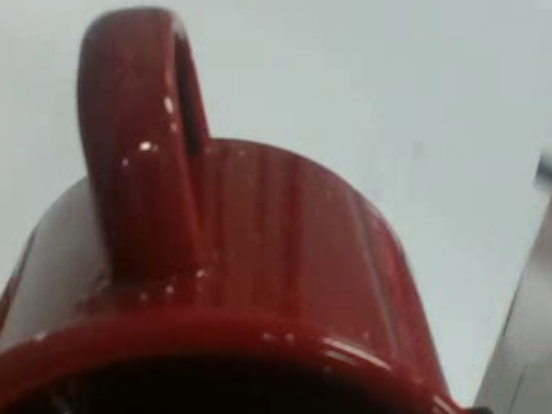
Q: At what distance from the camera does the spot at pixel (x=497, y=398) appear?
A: Roughly 1202 millimeters
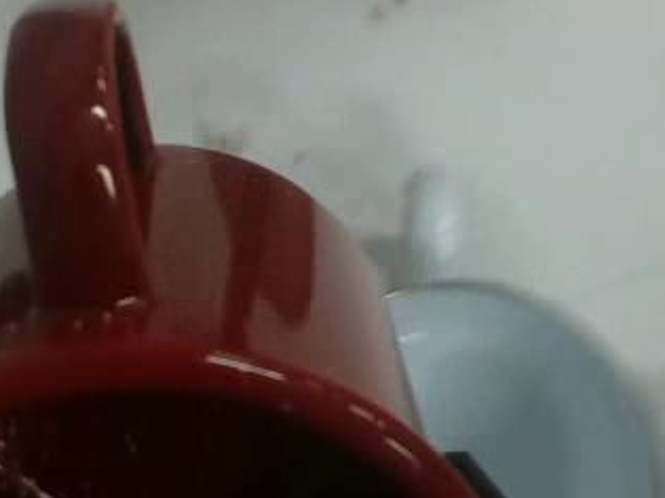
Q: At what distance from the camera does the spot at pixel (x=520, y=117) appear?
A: Roughly 459 millimeters
